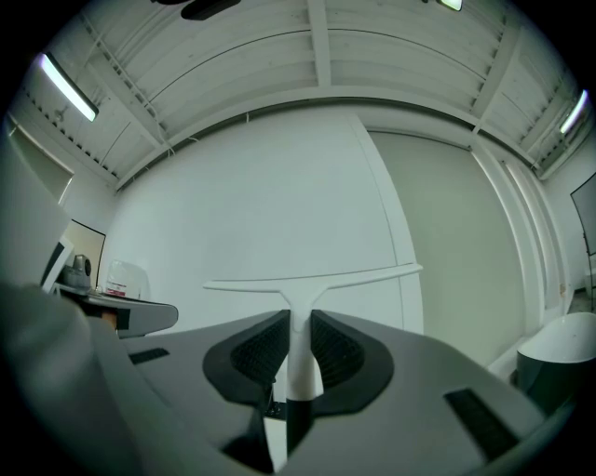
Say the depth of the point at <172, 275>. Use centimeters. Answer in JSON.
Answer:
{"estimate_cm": 63}
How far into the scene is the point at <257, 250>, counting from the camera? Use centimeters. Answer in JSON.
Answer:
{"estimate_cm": 59}
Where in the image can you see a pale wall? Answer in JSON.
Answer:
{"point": [261, 195]}
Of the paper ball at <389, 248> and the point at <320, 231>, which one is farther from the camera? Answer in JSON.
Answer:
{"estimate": null}
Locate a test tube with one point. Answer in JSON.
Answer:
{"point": null}
